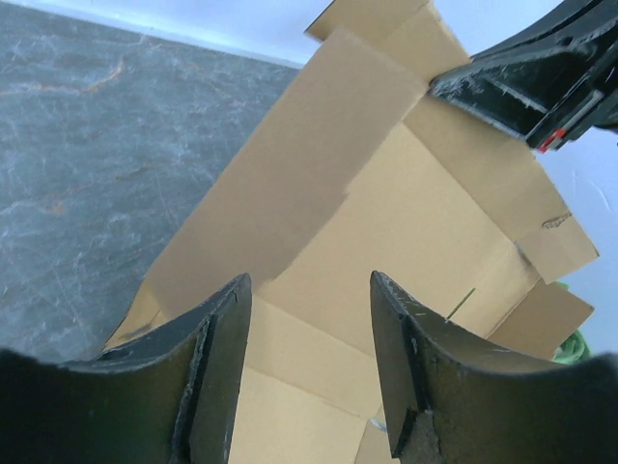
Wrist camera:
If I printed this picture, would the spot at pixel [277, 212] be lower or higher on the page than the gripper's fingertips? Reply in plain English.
In the picture, the spot at pixel [277, 212] appears higher than the gripper's fingertips.
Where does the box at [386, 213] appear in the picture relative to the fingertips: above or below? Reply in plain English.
In the picture, the box at [386, 213] is above the fingertips.
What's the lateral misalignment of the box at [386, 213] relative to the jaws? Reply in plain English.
Roughly 61 mm to the right for the box at [386, 213].
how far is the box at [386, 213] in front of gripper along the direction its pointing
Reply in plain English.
Roughly 128 mm ahead of the tips.
